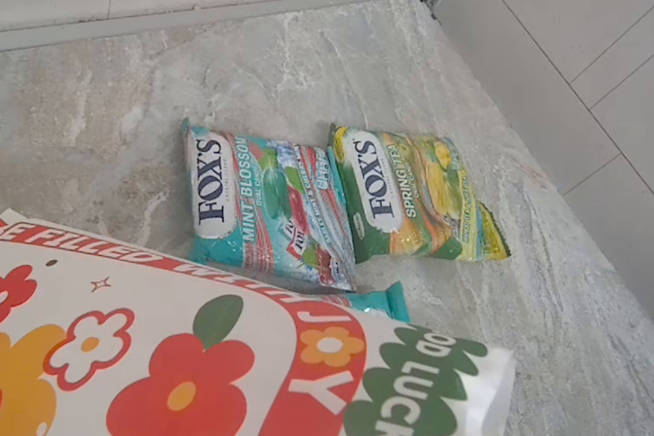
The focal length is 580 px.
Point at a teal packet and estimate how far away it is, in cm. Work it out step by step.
Pixel: (270, 211)
Edge pixels: (191, 190), (348, 222)
Size in pixels = √((348 − 191)² + (222 − 190)²) = 160 px
Actual size ≈ 14.7 cm
Distance from the camera = focal length × actual size ÷ size in pixels = 580 × 14.7 ÷ 160 = 53.3 cm
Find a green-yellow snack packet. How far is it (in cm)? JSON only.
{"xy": [415, 211], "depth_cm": 56.4}
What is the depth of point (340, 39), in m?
0.657
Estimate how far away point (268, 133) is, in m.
0.547
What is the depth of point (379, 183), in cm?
56.5
